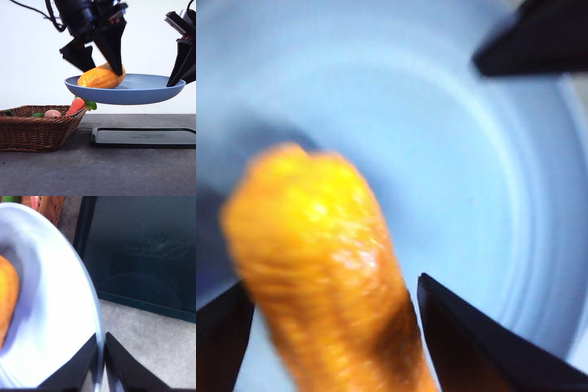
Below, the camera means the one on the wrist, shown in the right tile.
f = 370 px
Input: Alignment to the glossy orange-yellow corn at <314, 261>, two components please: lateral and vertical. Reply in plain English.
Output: Approximately 0.007 meters to the left and 0.019 meters up.
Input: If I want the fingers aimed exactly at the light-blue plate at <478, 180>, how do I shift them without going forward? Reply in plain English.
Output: Shift 0.074 meters to the right and 0.010 meters up.
